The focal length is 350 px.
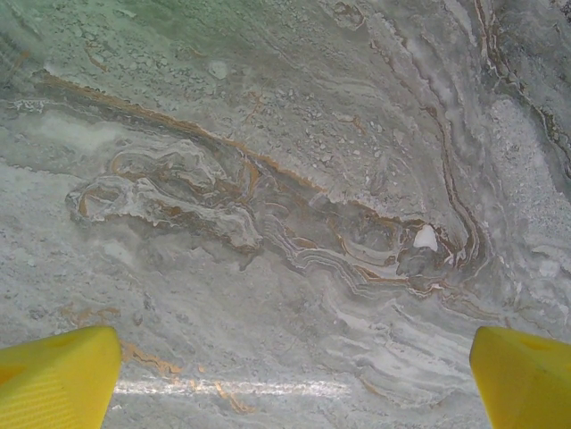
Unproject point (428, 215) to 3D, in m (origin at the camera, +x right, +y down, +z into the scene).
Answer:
(0.100, 0.001, 0.252)

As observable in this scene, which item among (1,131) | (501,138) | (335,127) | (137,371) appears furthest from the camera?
(501,138)

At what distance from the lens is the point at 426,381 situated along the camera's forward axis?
0.26m

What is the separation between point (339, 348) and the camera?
23.3 centimetres

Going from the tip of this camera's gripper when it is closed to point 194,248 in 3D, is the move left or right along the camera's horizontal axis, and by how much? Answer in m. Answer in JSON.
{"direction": "left", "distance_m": 0.056}

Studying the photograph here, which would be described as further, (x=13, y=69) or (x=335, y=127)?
(x=335, y=127)

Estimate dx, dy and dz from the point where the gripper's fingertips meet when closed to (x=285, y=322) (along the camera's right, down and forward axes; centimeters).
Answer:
(-0.4, 3.2, 12.7)

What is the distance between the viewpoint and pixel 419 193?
248 millimetres

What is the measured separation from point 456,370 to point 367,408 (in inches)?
3.14

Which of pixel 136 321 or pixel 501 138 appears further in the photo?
pixel 501 138

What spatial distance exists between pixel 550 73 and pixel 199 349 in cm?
34.0

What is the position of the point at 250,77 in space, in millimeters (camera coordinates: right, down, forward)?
(-23, -81, 206)

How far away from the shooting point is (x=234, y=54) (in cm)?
20.2

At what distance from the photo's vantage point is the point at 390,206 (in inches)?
9.48

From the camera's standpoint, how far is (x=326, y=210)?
0.23 meters

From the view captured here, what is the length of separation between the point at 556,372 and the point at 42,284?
208mm

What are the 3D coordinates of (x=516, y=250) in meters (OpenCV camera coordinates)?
(0.184, 0.029, 0.282)

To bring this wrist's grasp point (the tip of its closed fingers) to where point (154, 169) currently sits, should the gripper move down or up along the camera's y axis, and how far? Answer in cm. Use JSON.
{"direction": "up", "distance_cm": 6.0}

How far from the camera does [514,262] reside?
282 millimetres

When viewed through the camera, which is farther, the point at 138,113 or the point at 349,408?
the point at 349,408

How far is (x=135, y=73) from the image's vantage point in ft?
0.61

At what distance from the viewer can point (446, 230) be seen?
258 millimetres

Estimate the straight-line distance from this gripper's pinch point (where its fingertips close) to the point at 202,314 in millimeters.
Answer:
124

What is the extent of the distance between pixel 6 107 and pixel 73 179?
4.4 cm

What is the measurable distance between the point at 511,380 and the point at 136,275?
175 millimetres

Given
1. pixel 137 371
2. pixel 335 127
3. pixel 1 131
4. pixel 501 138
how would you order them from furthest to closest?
1. pixel 501 138
2. pixel 335 127
3. pixel 137 371
4. pixel 1 131

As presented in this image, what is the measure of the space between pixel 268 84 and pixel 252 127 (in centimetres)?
2.8
